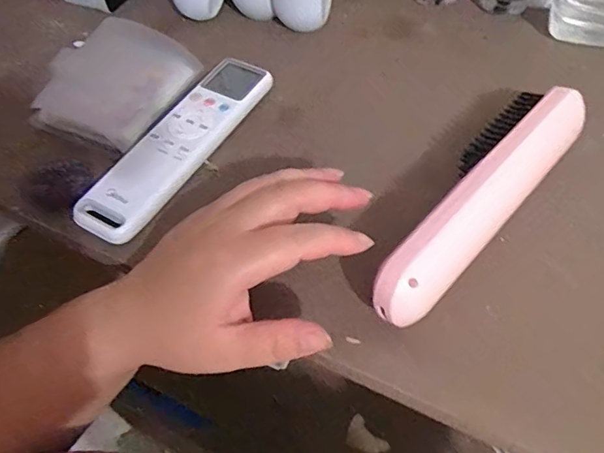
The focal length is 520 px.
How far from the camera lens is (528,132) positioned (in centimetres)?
30.0

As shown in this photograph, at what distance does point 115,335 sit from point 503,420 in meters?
0.201

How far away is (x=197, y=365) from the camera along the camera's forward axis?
0.842 ft

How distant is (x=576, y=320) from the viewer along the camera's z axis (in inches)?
11.04

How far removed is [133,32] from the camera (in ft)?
1.321

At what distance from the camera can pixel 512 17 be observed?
1.449 ft

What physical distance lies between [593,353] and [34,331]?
318 mm

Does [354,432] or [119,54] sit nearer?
[119,54]

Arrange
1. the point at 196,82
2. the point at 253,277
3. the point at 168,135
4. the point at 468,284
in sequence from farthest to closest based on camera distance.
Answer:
the point at 196,82 > the point at 168,135 > the point at 468,284 > the point at 253,277

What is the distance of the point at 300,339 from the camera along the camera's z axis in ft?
0.797

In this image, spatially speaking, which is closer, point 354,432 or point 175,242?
point 175,242

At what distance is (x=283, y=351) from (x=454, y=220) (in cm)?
11.2

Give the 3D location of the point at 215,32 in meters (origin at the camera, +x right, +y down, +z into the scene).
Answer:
(-0.078, -0.175, 0.466)

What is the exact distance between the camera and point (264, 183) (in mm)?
280

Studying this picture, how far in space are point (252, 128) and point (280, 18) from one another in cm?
12.1

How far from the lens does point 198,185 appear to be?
350mm

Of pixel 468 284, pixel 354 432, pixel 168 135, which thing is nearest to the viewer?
pixel 468 284

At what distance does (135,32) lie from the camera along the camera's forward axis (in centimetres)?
40.2

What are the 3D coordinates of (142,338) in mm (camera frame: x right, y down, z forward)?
(-81, 57, 263)

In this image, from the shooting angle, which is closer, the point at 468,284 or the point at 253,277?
the point at 253,277

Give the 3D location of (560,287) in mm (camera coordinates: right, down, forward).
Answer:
(144, 34, 289)

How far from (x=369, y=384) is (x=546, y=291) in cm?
11.2

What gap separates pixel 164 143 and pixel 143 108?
1.63 inches
